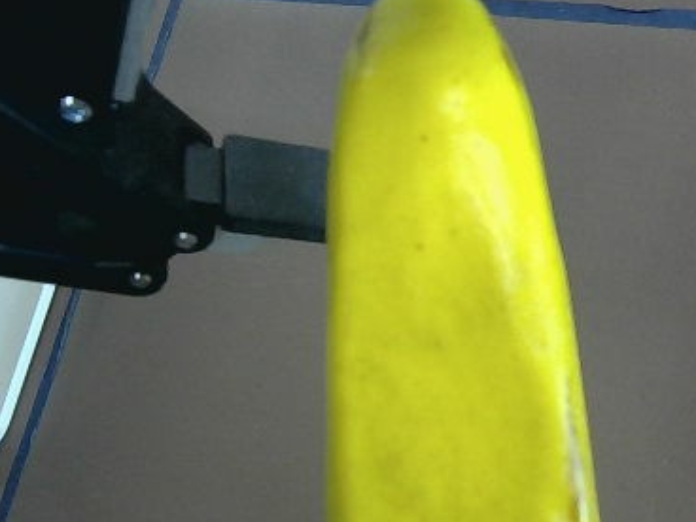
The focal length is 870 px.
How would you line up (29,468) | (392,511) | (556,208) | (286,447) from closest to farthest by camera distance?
(392,511) < (556,208) < (286,447) < (29,468)

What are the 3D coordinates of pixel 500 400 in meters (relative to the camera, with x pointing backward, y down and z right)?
(-0.112, 0.018, 0.020)

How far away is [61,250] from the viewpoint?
18.8 cm

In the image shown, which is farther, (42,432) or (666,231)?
(42,432)

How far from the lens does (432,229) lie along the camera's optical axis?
118 mm

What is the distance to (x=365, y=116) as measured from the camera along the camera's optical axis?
0.130m

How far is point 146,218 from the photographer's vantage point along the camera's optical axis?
0.187 m

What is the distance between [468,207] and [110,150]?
0.274ft

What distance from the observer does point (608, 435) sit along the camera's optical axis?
385mm

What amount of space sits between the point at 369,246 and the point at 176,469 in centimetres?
40.4

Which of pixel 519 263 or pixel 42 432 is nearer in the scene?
pixel 519 263

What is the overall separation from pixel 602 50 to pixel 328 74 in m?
0.159

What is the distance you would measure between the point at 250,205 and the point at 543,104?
27.6cm

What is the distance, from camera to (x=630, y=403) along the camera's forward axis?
1.259ft

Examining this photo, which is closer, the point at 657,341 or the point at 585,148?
the point at 657,341

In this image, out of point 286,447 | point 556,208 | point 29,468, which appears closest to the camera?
point 556,208

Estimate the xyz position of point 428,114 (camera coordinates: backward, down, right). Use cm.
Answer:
(-12.4, -2.1, 1.1)

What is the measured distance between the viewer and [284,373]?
1.561ft

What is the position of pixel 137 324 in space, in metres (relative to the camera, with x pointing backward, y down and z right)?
(-0.534, 0.038, -0.127)

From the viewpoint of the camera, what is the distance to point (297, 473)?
1.499 ft

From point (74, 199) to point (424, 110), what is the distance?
84 mm

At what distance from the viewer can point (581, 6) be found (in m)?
0.442
